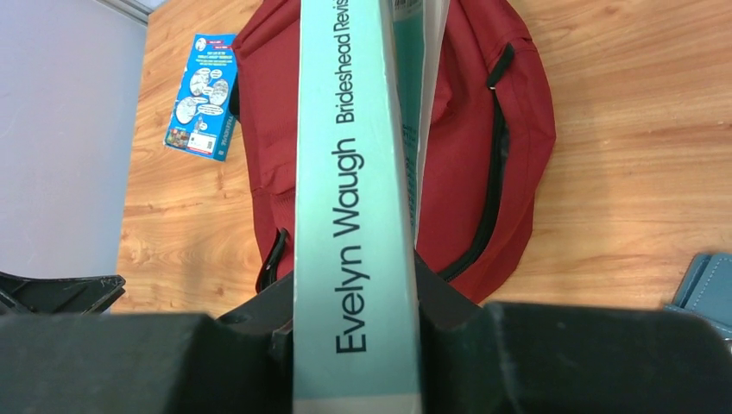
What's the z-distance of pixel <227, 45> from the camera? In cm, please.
57.9 centimetres

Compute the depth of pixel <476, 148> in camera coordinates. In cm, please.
30.3 centimetres

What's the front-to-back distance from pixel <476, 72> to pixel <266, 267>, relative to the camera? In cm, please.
9.4 centimetres

